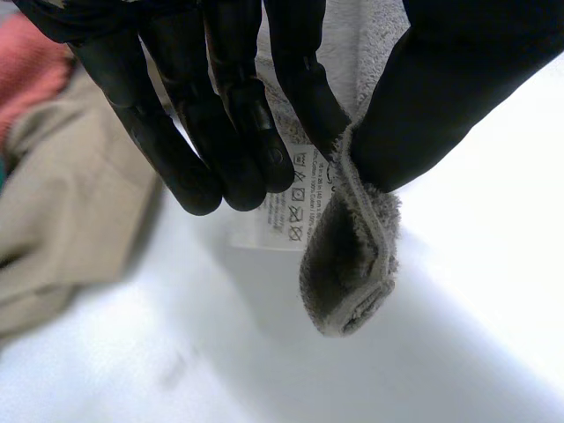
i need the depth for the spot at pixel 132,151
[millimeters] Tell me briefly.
The spot at pixel 132,151 appears at a camera distance of 224 mm.
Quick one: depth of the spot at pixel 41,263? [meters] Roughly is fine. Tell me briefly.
The distance from the camera to the spot at pixel 41,263 is 0.21 m.
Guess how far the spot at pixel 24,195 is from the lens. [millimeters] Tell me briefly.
Measured from the camera, the spot at pixel 24,195 is 210 mm away.
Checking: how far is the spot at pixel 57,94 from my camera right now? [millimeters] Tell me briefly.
From the viewpoint of this photo, the spot at pixel 57,94 is 275 mm away.
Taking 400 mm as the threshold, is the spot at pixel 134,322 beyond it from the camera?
no
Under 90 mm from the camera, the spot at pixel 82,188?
no
